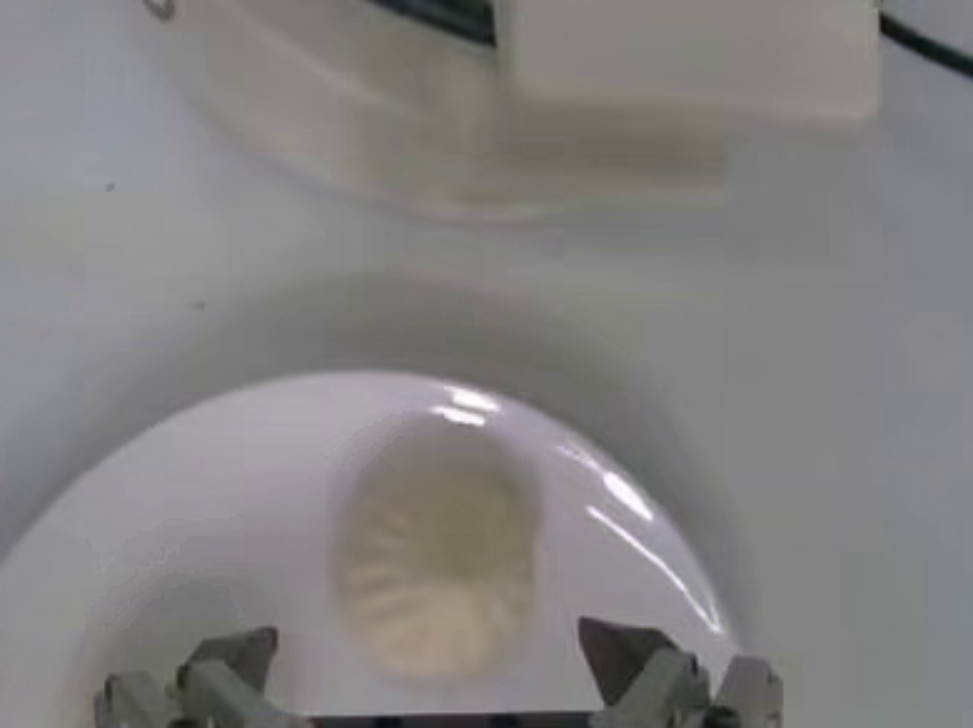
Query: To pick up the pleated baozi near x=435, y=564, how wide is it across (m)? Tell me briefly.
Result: Side to side, the width of the pleated baozi near x=435, y=564 is about 0.077 m.
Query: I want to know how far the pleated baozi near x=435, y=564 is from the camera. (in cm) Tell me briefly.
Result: The camera sees the pleated baozi near x=435, y=564 at a depth of 29.7 cm.
